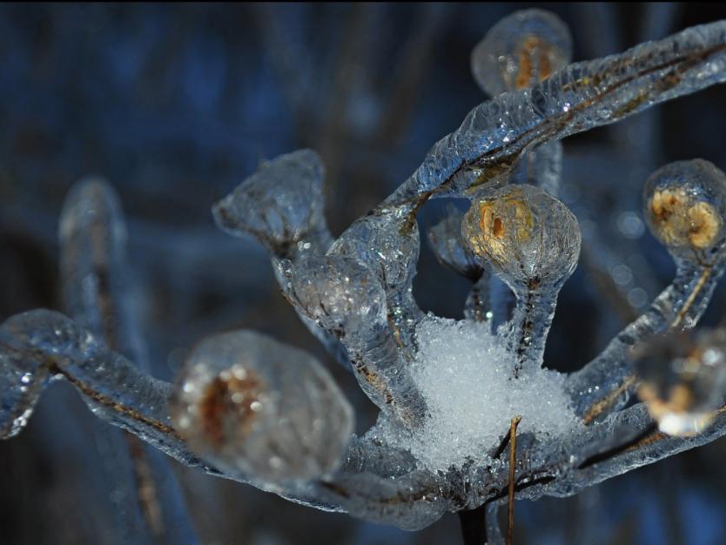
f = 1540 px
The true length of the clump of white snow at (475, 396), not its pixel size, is 1.9 cm.
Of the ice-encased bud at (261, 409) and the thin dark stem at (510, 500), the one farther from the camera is the thin dark stem.
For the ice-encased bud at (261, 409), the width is 1.4 cm.
